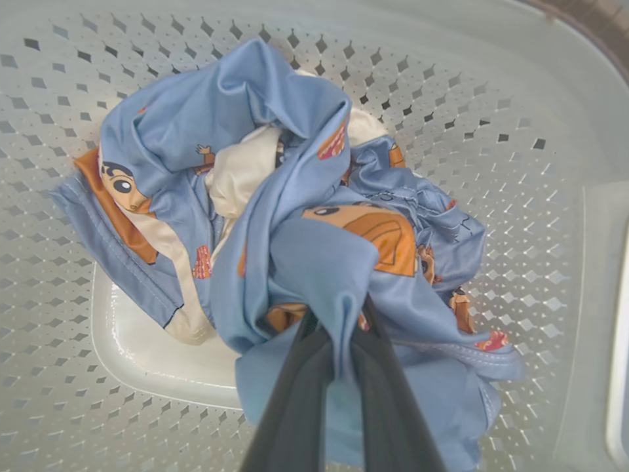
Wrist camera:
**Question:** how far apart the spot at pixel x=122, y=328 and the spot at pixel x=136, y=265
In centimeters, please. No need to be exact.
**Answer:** 5 centimetres

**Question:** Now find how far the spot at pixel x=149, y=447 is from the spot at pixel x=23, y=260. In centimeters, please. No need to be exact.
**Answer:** 11 centimetres

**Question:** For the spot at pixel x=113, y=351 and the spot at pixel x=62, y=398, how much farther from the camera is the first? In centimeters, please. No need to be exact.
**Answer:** 3 centimetres

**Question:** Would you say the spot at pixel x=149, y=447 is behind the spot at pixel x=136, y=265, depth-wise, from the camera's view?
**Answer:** nope

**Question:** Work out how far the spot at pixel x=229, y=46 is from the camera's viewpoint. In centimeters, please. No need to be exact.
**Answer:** 14 centimetres

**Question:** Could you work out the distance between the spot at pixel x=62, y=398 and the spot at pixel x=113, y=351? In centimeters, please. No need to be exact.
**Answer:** 4 centimetres

